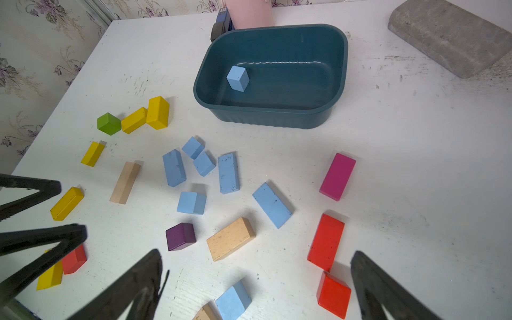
The axial distance from the jaws to the tub at (277,116) is twenty-one centimetres.
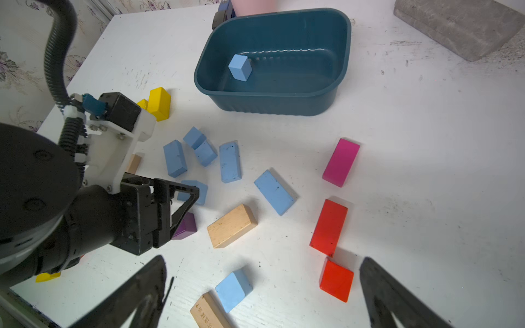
The axial distance from the jaws to the dark teal plastic tub at (272,105) is twenty-four centimetres.
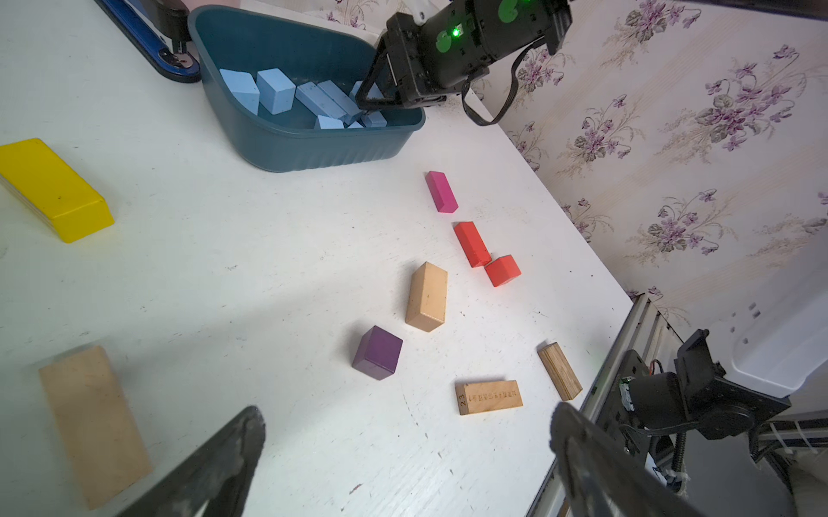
The axial distance from the jaws to the dark-grained wooden bar at (559,371) is twenty centimetres.
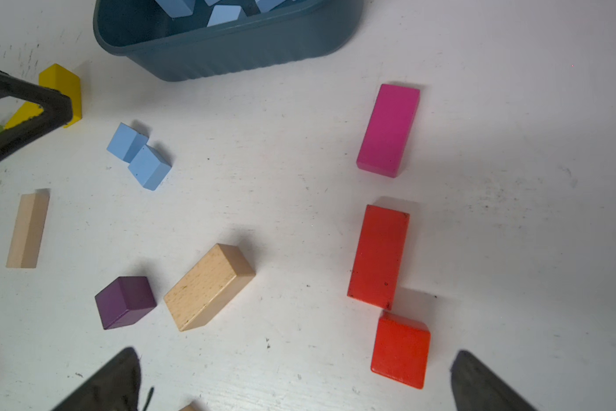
The axial distance from the jaws to the red blocks at (378,256) is ten centimetres.
